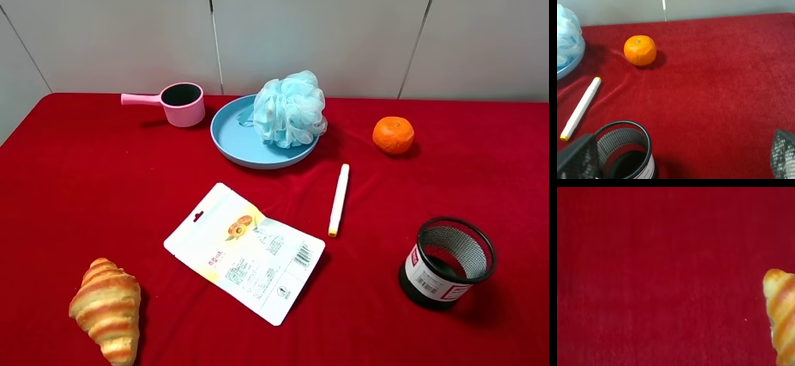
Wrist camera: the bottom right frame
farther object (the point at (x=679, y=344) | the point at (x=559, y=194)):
point at (x=559, y=194)
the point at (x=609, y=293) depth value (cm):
40
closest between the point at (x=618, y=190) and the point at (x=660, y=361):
point at (x=660, y=361)
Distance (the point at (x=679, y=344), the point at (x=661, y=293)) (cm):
5
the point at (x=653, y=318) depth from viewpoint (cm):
39
